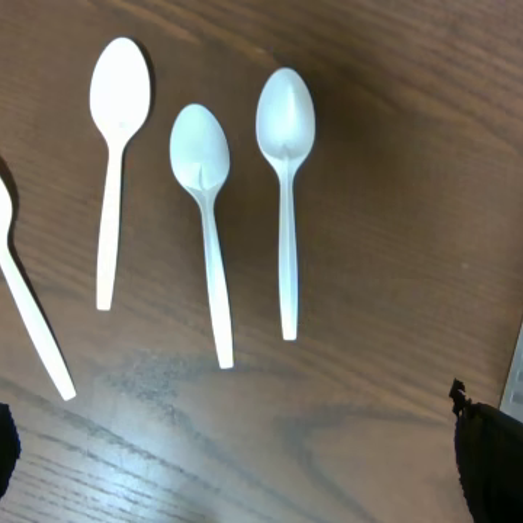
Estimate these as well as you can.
1. In the wrist camera image, what side-to-side and up-down translation aligns the tool tip with the white plastic utensil at [121, 89]? Roughly is fine.
left: 3 inches and up: 2 inches
2. In the wrist-mounted camera's frame, is an up or a down shift needed to point at the spoon at [286, 106]?
up
3. From where this photo was taken, how far away is the white plastic utensil at [121, 89]? Roughly is fine.
12 inches
